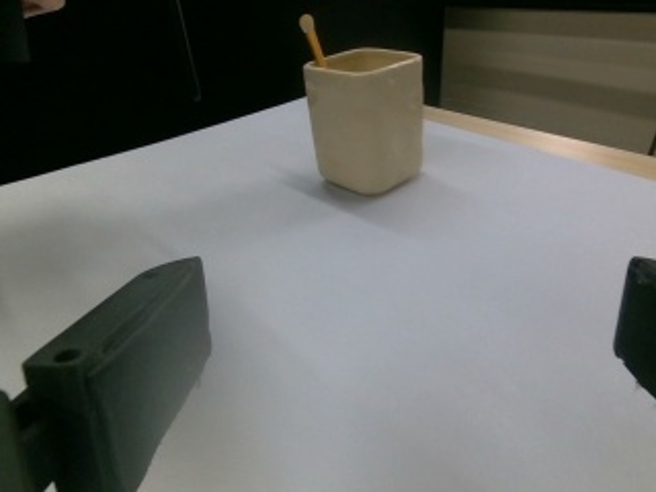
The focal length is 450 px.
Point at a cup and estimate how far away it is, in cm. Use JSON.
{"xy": [365, 93], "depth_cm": 34.6}
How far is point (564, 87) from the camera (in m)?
1.433
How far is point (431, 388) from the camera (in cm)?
22.7
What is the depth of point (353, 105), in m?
0.352
